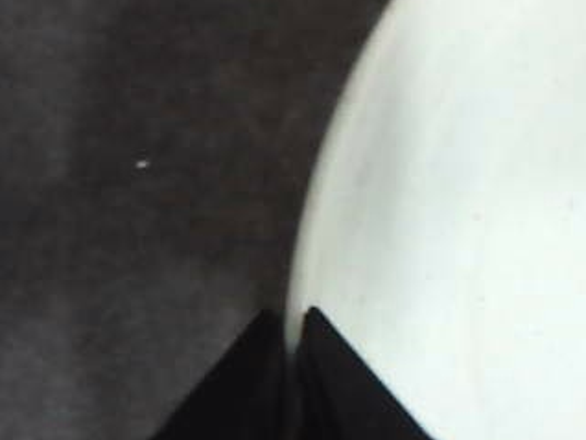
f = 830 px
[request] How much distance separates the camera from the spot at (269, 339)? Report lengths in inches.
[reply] From where the picture was taken, the spot at (269, 339) is about 4.4 inches away.
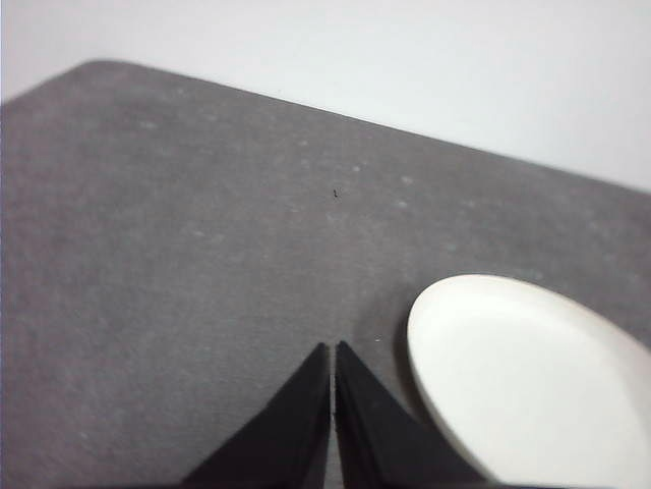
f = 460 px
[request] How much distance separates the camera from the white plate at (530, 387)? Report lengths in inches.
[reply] From where the picture was taken, the white plate at (530, 387) is about 12.3 inches away.
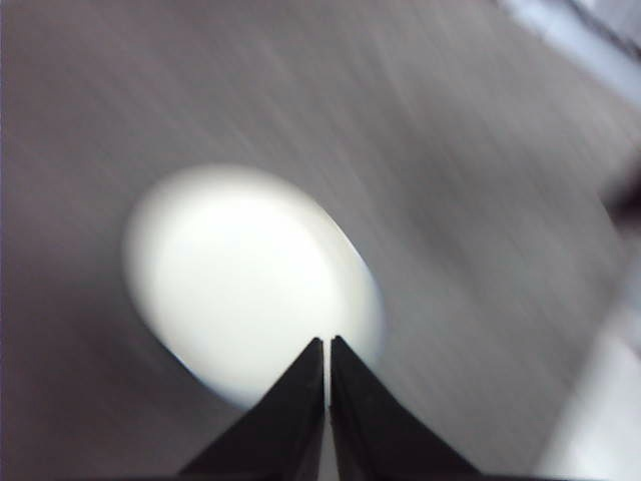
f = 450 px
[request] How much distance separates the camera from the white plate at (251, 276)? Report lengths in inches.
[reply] From where the picture was taken, the white plate at (251, 276) is about 16.7 inches away.
